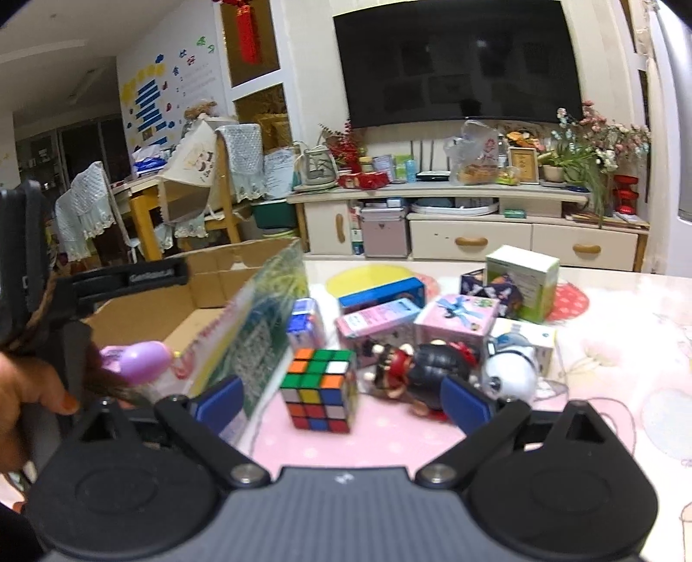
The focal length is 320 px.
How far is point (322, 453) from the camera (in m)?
0.227
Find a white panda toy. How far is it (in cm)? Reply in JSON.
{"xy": [510, 371], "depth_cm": 20.8}
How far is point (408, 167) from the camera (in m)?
1.374
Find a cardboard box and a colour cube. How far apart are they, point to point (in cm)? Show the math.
Cardboard box: pixel (224, 323), depth: about 23.3 cm
Colour cube: pixel (318, 387), depth: about 22.3 cm
Offset across the image: about 8.5 cm
Depth offset = 23.3 - 22.3 = 1.0 cm
Total distance = sqrt(offset across the image^2 + depth offset^2) = sqrt(8.5^2 + 1.0^2) = 8.6 cm
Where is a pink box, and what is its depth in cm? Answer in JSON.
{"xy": [465, 319], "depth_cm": 27.7}
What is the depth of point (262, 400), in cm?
28.7
